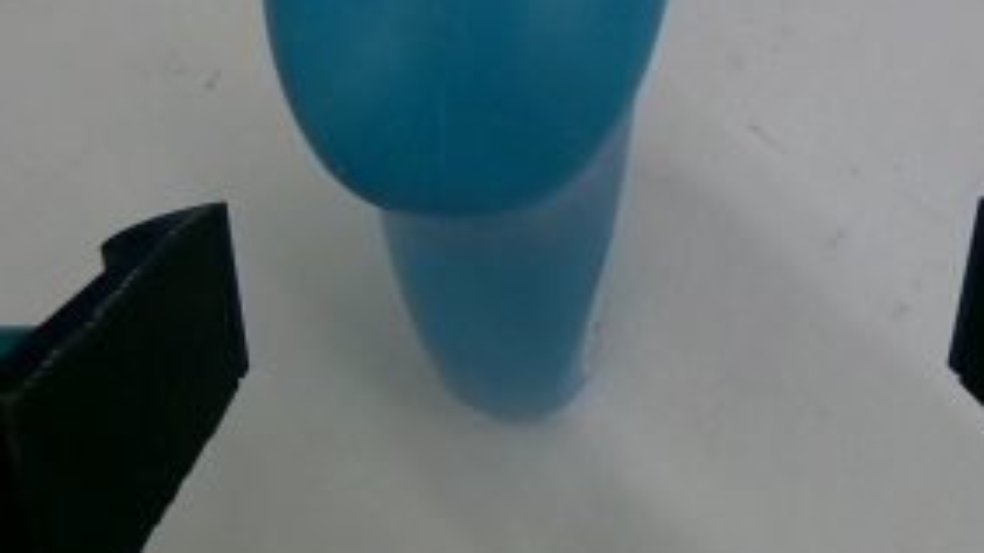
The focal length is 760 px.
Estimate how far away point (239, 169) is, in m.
0.257
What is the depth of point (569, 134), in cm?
8.7
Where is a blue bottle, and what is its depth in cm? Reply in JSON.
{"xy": [474, 57], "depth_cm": 8.2}
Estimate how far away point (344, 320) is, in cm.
23.1
